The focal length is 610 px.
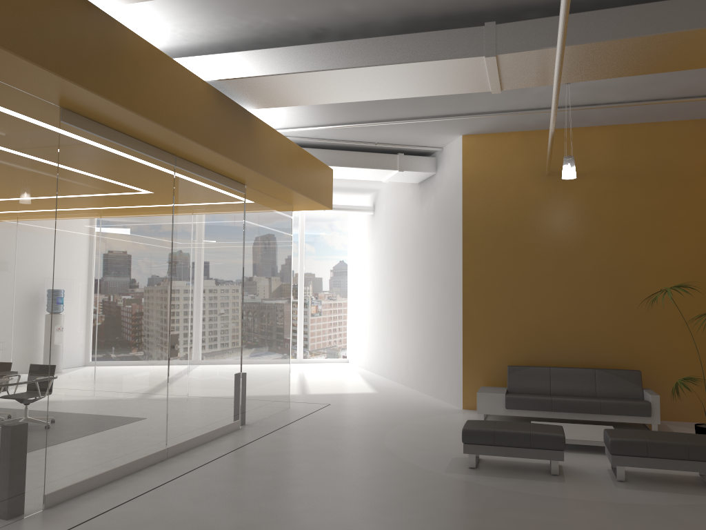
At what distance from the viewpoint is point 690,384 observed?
29.5 ft

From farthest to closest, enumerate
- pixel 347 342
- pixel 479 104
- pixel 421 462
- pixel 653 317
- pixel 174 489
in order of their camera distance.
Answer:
pixel 347 342, pixel 653 317, pixel 479 104, pixel 421 462, pixel 174 489

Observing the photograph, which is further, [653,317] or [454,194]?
[454,194]

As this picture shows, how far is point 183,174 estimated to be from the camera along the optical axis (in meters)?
6.90

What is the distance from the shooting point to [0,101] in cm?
452

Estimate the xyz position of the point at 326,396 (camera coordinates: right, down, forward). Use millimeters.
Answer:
(-483, 2392, 11134)

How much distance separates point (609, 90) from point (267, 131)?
4.51 metres

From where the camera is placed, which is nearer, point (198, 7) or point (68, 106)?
point (68, 106)

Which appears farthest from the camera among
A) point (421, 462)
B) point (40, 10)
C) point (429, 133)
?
point (429, 133)

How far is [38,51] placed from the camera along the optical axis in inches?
167

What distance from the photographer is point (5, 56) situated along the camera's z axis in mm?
4079

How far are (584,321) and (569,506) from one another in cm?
481

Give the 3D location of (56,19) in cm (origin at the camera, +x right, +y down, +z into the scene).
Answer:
(-213, -176, 440)

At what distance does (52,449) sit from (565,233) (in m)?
7.67

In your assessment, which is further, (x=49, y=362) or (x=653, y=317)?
(x=653, y=317)

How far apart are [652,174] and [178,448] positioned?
25.5 ft

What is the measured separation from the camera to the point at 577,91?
8066mm

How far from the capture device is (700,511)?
16.4 feet

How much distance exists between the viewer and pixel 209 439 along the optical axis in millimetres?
7391

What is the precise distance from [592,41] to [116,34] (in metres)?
4.13

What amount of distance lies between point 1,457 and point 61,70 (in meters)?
2.86

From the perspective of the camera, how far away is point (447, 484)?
18.7 feet

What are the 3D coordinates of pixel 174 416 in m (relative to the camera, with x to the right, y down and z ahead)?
(-1.95, 1.66, 6.70)
